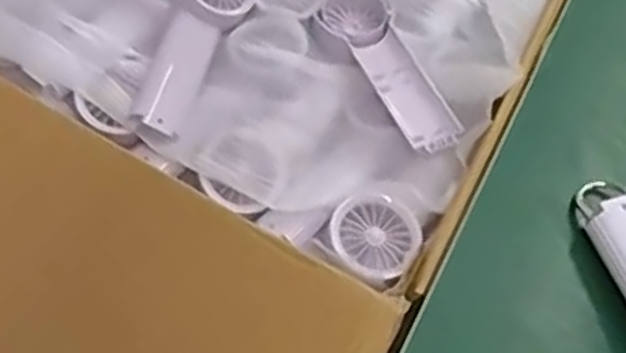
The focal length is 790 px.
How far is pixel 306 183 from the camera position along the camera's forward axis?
1.876 feet

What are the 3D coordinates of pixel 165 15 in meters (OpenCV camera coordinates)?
(-0.118, -0.128, 0.619)

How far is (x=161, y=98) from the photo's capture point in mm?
578

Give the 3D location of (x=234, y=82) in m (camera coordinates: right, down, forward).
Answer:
(-0.061, -0.074, 0.610)

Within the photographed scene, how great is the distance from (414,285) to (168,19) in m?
0.296

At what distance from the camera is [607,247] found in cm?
45.2

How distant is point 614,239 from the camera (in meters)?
0.450

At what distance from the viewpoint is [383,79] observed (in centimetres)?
59.8

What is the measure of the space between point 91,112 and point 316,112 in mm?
169

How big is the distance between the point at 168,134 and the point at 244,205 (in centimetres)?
7.6

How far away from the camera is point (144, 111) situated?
0.565 m

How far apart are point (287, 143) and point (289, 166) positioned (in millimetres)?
21

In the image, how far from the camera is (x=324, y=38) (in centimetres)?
63.4

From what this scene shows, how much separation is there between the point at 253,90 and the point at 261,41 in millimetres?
45

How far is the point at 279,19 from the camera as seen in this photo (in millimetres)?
635

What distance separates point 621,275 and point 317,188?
8.42 inches

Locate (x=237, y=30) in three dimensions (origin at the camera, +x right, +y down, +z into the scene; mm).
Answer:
(-61, -118, 627)

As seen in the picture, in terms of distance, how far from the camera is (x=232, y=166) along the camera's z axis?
22.42 inches
